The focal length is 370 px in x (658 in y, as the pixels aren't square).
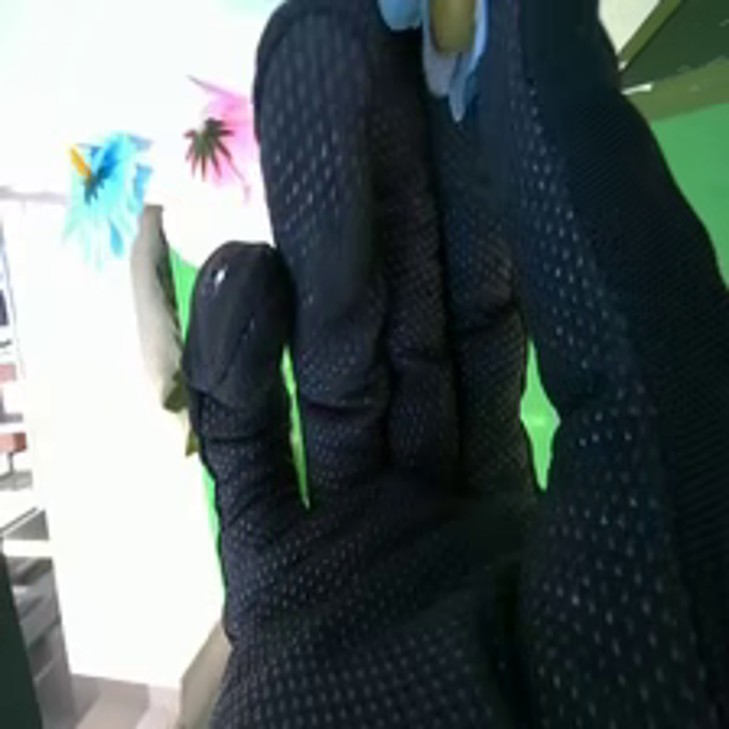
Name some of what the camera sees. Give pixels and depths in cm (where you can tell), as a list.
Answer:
- pink flower (216, 144): 15.3 cm
- bright blue flower (112, 187)

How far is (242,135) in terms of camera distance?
153mm

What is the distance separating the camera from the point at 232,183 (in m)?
0.155
